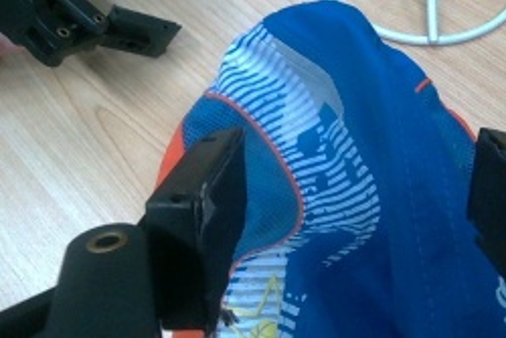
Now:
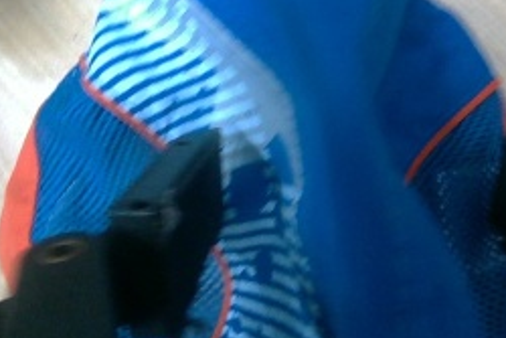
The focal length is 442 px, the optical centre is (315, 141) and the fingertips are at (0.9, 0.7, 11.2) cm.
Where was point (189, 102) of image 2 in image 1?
[272, 101]
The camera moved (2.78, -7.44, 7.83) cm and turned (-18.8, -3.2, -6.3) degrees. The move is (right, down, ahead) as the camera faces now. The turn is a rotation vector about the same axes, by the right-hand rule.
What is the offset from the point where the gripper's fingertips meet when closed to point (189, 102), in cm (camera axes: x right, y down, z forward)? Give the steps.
In image 1: (272, 101)
Lens distortion: small
Corrected for the turn = (272, 101) rotated by (18.8, 3.2, 6.3) degrees = (308, -58)
Disparity in y = -58 - 102 = -160 px
Pixels from centre = -58 - 141 = -199 px
Depth = (focal length * move down - pixels from centre * move ahead) / disparity = (442 * (-7.44) - (-199) * 7.83) / (-160) = (-3288.48 - (-1558.17)) / (-160) = -1730.31 / (-160) = 10.8 cm
Right of the camera = (x - centre x) * depth / focal length = (189 - 315) * 10.8 / 442 = -3.1 cm
Down from the camera = (y - centre y) * depth / focal length = (102 - 141) * 10.8 / 442 = -1.0 cm
Offset = (right, down, depth) - fingertips = (-3.1, -1.0, 10.8) - (0.9, 0.7, 11.2) = (-4.0, -1.7, -0.4) cm
Would closing now pinch that exact spot? maybe
